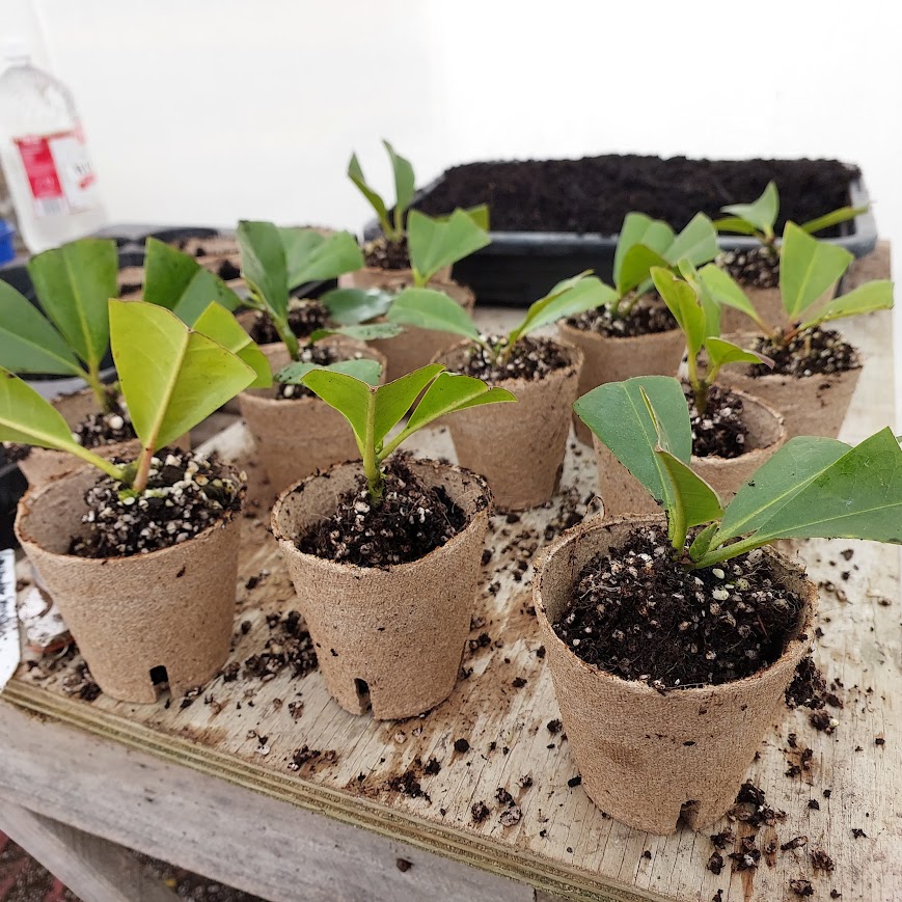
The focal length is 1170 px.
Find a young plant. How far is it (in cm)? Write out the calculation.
Pixel: (504, 347)
Opposite edges: (392, 322), (612, 295)
Size in the image = sqrt((612 - 392)^2 + (322 - 295)^2) = 222 px
True size: about 9.2 cm
Depth = focal length * true size / size in the image = 1170 * 9.2 / 222 = 48.5 cm
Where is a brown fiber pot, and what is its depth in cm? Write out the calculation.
Pixel: (651, 725)
Opposite edges: (554, 544), (726, 809)
Size in the image = sqrt((726 - 554)^2 + (809 - 544)^2) = 316 px
True size: about 9.4 cm
Depth = focal length * true size / size in the image = 1170 * 9.4 / 316 = 34.8 cm
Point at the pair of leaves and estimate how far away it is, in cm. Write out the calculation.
Pixel: (399, 401)
Opposite edges: (326, 403), (511, 394)
Size in the image = sqrt((511 - 326)^2 + (403 - 394)^2) = 185 px
True size: about 6.0 cm
Depth = focal length * true size / size in the image = 1170 * 6.0 / 185 = 37.9 cm
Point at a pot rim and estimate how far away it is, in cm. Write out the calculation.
Pixel: (645, 686)
Opposite edges: (535, 576), (811, 643)
Size in the image = sqrt((811 - 535)^2 + (643 - 576)^2) = 284 px
True size: about 8.6 cm
Depth = focal length * true size / size in the image = 1170 * 8.6 / 284 = 35.4 cm
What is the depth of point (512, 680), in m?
0.432
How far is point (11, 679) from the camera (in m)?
0.448
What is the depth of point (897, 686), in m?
0.415
